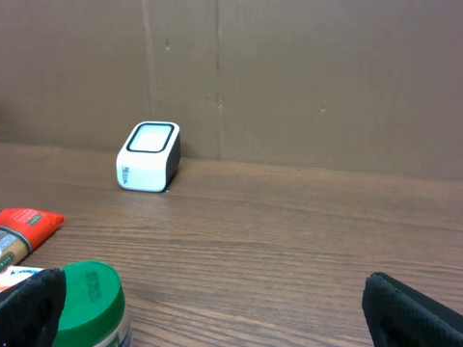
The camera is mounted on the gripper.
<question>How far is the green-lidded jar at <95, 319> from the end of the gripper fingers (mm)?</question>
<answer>154 mm</answer>
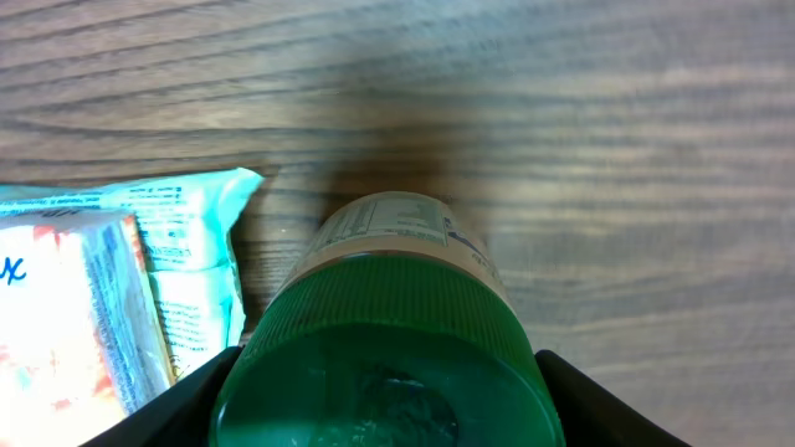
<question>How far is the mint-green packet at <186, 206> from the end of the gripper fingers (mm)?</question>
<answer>80 mm</answer>
